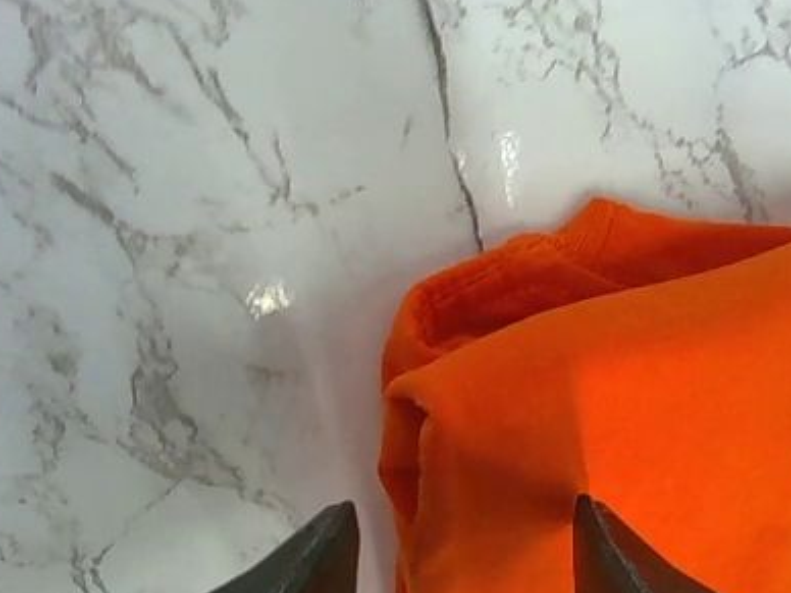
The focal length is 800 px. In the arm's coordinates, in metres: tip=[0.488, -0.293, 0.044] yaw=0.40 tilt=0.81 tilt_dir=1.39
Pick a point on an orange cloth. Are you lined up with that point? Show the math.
Orange cloth: at (728, 392)
Spot straight below the gripper: (461, 516)
Offset right in the image ≈ 0.059 m
Offset up in the image ≈ 0.019 m
Image right, in the arm's axes = (cos(yaw), sin(yaw)) = (cos(0.40), sin(0.40)) = (0.921, 0.389)
Image up, in the arm's axes = (-sin(yaw), cos(yaw)) = (-0.389, 0.921)
Move = offset right * image right + offset up * image up = 0.059 * (0.921, 0.389) + 0.019 * (-0.389, 0.921) = (0.047, 0.040) m
Goal = tip + move = (0.488, -0.293) + (0.047, 0.040) = (0.535, -0.253) m
Length of the move = sqrt(0.047^2 + 0.040^2) = 0.062 m
Lined up (within 0.02 m)? 0.062 >= 0.02, so no
